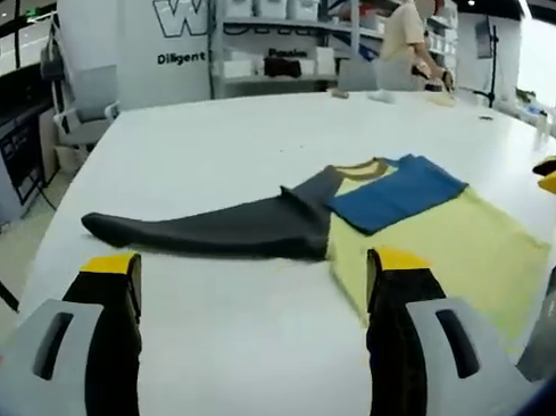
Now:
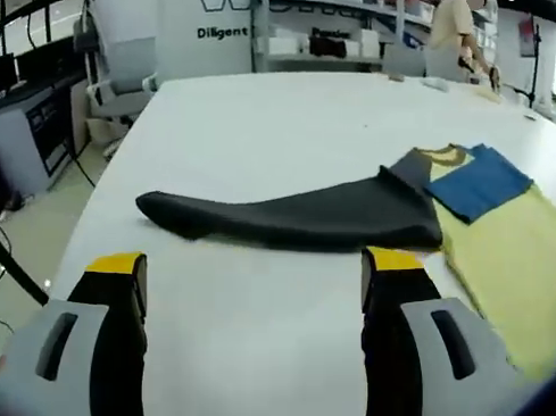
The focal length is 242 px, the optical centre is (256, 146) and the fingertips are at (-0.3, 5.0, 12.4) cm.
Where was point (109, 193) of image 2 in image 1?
[67, 215]
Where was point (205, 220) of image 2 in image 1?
[131, 235]
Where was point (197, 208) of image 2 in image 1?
[125, 226]
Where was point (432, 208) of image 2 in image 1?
[326, 222]
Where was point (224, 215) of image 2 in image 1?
[146, 231]
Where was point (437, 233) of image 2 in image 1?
[319, 245]
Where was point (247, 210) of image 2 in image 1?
[164, 227]
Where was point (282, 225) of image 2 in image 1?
[186, 238]
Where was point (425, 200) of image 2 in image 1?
[320, 215]
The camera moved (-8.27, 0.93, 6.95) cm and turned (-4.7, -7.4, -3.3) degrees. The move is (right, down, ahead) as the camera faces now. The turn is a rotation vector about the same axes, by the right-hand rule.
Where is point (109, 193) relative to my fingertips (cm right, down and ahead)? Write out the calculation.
Match in image 1: (67, 215)
Lens distortion: too large to triangulate
Depth ≈ 27.6 cm
Right of the camera ≈ -19.7 cm
Down from the camera ≈ 6.4 cm
Offset = (right, down, depth) − fingertips = (-19.7, 6.4, 27.6) − (-0.3, 5.0, 12.4) = (-19.4, 1.4, 15.2) cm
Between the fingers? no
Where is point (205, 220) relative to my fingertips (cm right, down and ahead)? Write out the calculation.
Match in image 1: (131, 235)
Lens distortion: too large to triangulate
Depth ≈ 21.7 cm
Right of the camera ≈ -4.9 cm
Down from the camera ≈ 7.0 cm
Offset = (right, down, depth) − fingertips = (-4.9, 7.0, 21.7) − (-0.3, 5.0, 12.4) = (-4.6, 2.0, 9.3) cm
Between the fingers? no
